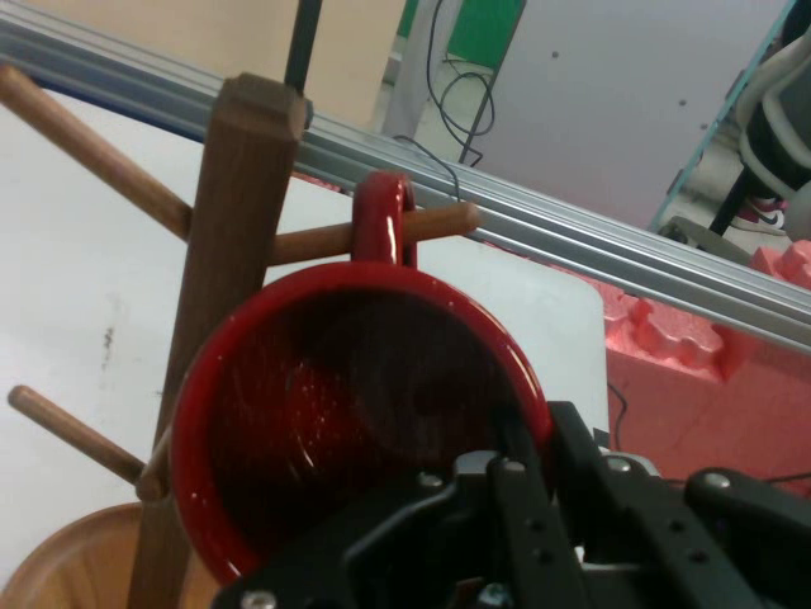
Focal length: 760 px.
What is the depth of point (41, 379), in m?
0.500
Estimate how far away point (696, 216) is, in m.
2.223
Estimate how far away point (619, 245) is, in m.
0.933
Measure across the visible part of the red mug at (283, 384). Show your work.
Physical size: about 7.5 cm
Edge pixels: (173, 432), (474, 303)
Size in the image = sqrt((474 - 173)^2 + (432 - 303)^2) = 327 px
